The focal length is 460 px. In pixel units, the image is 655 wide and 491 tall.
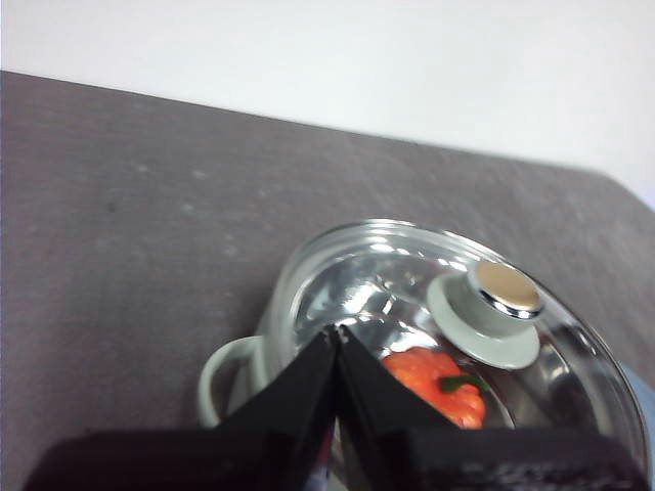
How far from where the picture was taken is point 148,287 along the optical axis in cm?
42.5

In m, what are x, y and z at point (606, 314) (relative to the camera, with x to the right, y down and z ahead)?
(0.365, 0.092, 0.629)

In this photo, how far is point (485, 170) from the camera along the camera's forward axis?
2.881ft

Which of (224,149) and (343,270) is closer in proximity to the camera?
(343,270)

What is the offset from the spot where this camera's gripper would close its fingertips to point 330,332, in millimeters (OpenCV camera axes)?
(-1, -4, -9)

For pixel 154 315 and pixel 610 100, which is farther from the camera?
pixel 610 100

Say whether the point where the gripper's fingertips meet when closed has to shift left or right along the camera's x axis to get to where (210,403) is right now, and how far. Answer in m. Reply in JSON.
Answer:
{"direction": "left", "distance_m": 0.062}

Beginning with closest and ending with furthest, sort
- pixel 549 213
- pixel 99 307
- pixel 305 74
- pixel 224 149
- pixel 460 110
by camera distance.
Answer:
pixel 99 307
pixel 224 149
pixel 305 74
pixel 549 213
pixel 460 110

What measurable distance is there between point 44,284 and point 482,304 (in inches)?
13.96

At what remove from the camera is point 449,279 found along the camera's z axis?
0.270 meters

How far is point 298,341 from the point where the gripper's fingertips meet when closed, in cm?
14.7

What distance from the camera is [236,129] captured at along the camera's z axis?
701 millimetres

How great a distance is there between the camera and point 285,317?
0.268 m

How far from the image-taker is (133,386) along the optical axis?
1.152 ft

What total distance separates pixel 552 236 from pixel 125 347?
0.648 meters

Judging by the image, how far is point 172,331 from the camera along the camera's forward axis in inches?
15.64

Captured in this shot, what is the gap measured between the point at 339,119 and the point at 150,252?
0.475 m

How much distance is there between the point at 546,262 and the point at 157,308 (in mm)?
542

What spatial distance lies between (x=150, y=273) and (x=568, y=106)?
0.864 metres

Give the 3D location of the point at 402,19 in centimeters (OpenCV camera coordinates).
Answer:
(10.6, -35.4, 73.0)

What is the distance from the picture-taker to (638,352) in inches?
23.05

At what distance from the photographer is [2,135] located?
0.524 meters

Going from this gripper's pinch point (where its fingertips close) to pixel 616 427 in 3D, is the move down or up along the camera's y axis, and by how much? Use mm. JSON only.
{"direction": "down", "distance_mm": 90}

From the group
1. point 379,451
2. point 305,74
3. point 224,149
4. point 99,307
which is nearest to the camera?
point 379,451

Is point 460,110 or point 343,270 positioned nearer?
point 343,270

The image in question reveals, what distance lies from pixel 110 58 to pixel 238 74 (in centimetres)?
18.0

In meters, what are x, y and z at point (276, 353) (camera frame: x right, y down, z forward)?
(-0.031, 0.057, 0.247)
